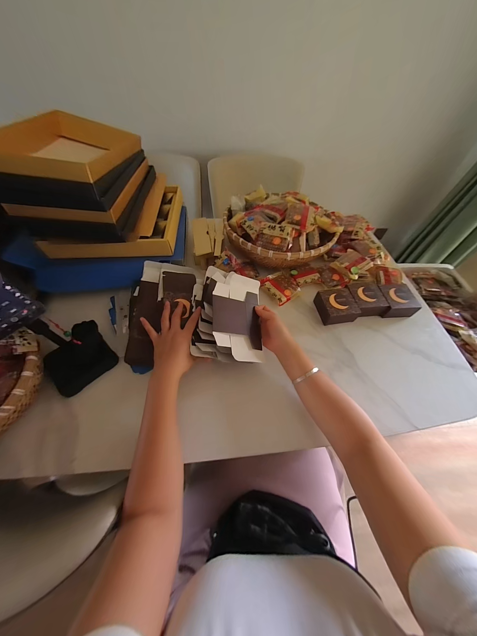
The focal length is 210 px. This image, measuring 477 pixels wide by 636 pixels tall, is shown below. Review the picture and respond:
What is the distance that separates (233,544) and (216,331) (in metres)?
0.374

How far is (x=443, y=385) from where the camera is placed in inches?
18.58

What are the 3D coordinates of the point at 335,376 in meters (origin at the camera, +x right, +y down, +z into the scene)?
(0.223, 0.134, 0.484)

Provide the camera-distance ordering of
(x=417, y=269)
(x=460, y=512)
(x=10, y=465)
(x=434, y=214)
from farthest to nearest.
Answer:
(x=434, y=214) → (x=460, y=512) → (x=417, y=269) → (x=10, y=465)

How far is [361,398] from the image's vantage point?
1.536 ft

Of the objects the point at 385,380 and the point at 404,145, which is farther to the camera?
the point at 404,145

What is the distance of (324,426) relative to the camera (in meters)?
0.381

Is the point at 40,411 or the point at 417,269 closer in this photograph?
the point at 40,411

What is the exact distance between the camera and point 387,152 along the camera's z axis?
1523 mm

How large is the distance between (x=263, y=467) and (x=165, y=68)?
1.788m

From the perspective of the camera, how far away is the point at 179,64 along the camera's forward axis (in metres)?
1.100

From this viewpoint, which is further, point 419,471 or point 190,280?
point 419,471

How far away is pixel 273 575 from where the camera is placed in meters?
0.250

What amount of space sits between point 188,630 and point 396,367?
56.1cm

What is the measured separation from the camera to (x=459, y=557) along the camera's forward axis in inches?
7.73

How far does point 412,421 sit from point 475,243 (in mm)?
1131

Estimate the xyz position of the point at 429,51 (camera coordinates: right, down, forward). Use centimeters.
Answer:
(105.4, -147.1, 116.0)

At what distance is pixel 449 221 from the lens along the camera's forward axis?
1062 mm

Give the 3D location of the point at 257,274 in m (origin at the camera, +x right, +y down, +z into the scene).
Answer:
(0.055, -0.129, 0.620)

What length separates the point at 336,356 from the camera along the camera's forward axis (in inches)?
20.28

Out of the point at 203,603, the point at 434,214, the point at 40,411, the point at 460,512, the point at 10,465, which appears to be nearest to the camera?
the point at 203,603

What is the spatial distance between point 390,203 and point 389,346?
166.6cm

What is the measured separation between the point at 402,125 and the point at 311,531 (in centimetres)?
217.8
